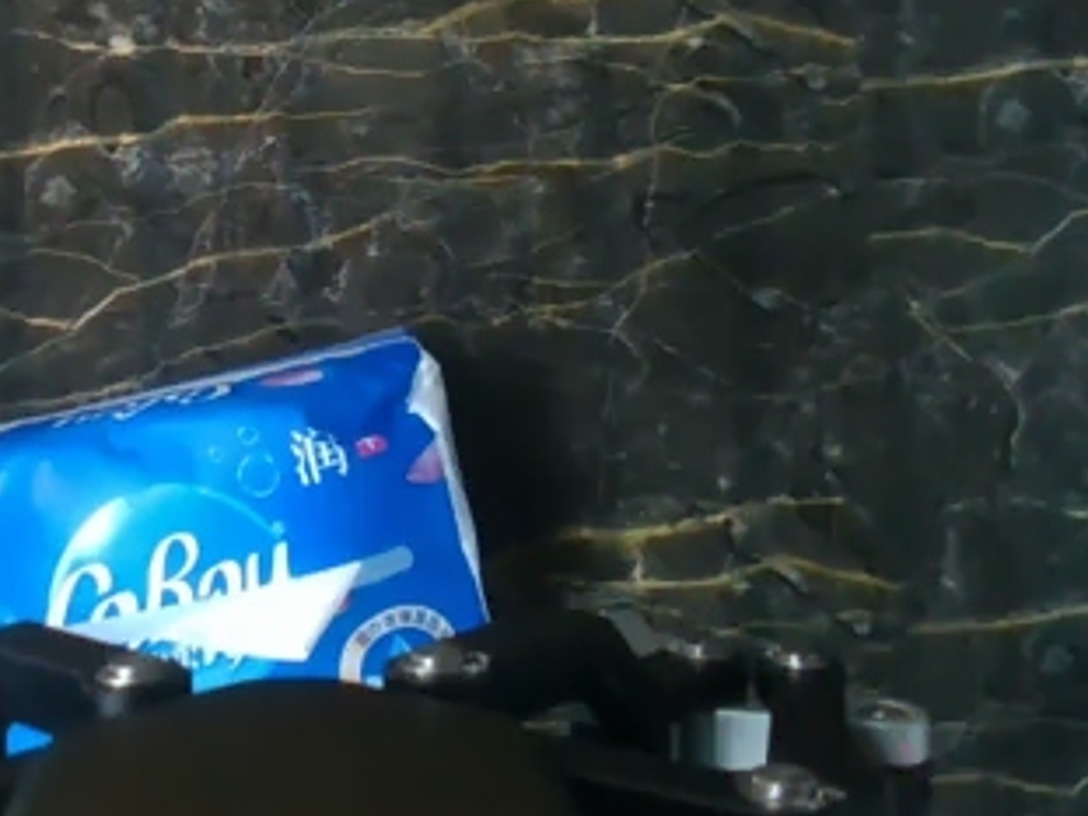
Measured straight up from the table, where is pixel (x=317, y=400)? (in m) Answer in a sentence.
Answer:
Its height is 0.043 m.
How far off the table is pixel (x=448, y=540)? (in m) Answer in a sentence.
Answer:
Its height is 0.045 m.
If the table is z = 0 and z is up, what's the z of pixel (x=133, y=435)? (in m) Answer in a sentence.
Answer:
Its height is 0.044 m.
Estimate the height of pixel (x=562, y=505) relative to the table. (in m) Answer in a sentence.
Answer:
Its height is 0.000 m.
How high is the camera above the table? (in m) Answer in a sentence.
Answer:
The camera is at 0.425 m.
